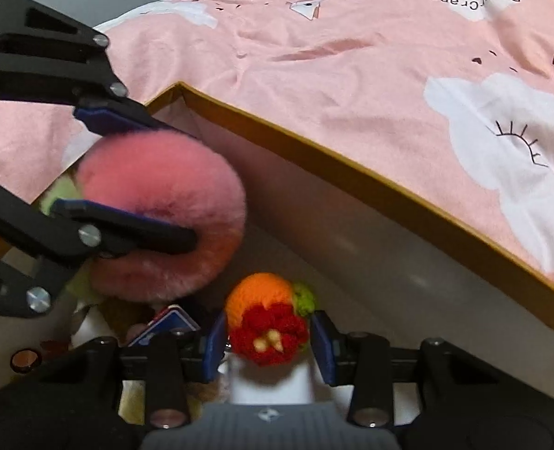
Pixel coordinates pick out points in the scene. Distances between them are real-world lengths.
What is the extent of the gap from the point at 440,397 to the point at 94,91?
14.8cm

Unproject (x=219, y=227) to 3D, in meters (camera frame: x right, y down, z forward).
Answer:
(-0.024, 0.001, 0.145)

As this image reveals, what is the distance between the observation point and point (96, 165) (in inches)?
4.84

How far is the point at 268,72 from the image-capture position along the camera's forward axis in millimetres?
316

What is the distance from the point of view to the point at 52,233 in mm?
89

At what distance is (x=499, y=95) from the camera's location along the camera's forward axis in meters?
0.230

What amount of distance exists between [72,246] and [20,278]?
0.068 ft

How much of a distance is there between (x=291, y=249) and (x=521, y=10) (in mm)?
494

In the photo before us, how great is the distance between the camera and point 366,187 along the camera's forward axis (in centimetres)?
10.8

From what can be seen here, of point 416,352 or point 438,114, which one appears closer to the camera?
point 416,352

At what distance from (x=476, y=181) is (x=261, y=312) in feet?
0.552

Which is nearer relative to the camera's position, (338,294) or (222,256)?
(222,256)

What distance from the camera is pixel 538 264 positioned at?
0.174 m

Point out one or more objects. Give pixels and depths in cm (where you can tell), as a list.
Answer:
- small dark ring [25,359]
- open cardboard box [322,155]: 11.3 cm
- small crocheted toy [267,321]: 14.0 cm

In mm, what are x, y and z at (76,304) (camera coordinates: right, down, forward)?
(-115, 45, 172)

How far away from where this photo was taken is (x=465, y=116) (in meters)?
0.230

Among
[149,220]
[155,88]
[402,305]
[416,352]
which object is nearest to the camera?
[416,352]

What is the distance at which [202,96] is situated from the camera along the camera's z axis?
5.91 inches
